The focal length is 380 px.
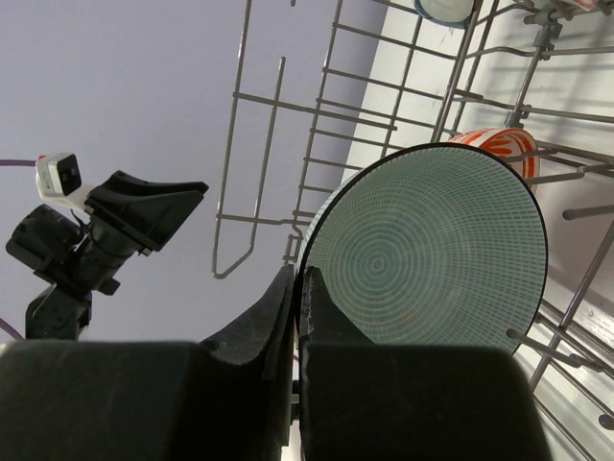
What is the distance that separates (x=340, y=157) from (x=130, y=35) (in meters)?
0.435

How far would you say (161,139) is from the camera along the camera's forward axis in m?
0.705

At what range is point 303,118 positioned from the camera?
0.745 meters

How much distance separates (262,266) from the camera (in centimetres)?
84.8

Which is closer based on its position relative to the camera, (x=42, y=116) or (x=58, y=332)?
(x=58, y=332)

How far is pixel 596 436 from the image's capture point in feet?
0.750

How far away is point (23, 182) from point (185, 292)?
366 mm

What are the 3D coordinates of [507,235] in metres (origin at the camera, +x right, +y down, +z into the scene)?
(0.085, 0.003, 0.166)

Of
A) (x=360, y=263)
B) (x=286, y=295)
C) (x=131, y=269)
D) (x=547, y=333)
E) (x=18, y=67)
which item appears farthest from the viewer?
(x=131, y=269)

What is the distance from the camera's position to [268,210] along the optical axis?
0.802m

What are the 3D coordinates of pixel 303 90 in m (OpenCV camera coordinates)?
(-0.021, -0.265, 0.724)

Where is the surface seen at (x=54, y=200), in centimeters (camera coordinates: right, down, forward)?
(-30.0, -3.3, 43.1)

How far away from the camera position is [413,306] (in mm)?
181

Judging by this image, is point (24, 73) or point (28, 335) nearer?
point (28, 335)

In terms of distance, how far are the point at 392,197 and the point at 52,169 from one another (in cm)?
40.9

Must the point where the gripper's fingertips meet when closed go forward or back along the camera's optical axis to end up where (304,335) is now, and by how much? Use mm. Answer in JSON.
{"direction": "back", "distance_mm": 67}

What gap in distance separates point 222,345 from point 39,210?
497 millimetres

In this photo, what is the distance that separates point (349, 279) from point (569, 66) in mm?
257

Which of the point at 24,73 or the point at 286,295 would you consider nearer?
the point at 286,295

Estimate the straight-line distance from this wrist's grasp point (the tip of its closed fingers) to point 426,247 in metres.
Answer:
0.066

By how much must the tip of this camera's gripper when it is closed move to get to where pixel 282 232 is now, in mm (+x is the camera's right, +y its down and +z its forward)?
(-64, -9, 677)

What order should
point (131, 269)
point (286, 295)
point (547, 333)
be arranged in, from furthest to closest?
point (131, 269), point (547, 333), point (286, 295)

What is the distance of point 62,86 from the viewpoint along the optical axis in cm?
64.0

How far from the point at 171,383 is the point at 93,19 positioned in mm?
769

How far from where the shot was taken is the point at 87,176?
70.2cm

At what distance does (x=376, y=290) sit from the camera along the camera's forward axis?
180 millimetres

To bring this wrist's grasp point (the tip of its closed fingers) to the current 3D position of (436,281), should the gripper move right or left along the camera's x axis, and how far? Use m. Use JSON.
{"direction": "right", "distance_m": 0.064}
